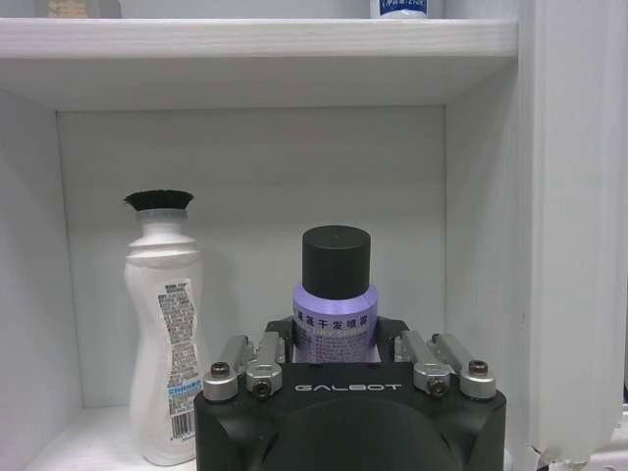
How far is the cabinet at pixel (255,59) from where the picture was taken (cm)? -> around 17.2 centimetres
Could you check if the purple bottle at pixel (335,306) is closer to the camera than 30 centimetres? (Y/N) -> Y
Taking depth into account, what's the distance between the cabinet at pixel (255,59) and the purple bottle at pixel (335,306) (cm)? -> around 12.4 centimetres
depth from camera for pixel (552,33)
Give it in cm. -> around 15.7 centimetres
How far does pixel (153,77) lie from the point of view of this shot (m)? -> around 0.188 metres
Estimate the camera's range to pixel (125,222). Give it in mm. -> around 257 millimetres
